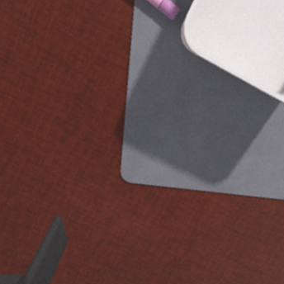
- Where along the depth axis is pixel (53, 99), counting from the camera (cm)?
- Approximately 30.0 centimeters.
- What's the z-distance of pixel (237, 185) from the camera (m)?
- Its depth is about 0.305 meters.
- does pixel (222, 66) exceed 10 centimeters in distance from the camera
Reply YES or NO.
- YES
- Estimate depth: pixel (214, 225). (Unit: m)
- Roughly 0.320 meters from the viewpoint.
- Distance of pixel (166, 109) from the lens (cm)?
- It's 29.1 centimeters away.
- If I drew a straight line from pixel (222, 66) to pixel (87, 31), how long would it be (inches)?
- 5.0 inches or so.
